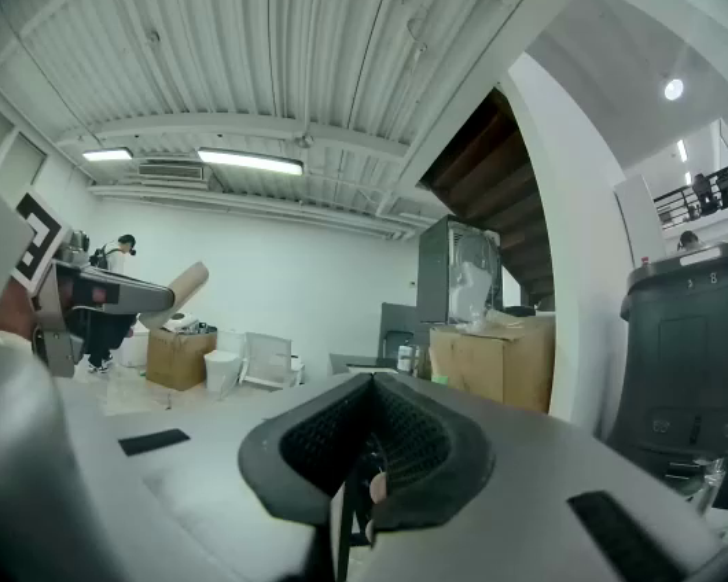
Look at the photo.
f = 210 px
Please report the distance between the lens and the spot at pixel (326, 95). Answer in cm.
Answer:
I'd say 132 centimeters.
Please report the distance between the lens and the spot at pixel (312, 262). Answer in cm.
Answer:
Maybe 308 centimeters.
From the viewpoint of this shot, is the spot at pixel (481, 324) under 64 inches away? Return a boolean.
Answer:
true
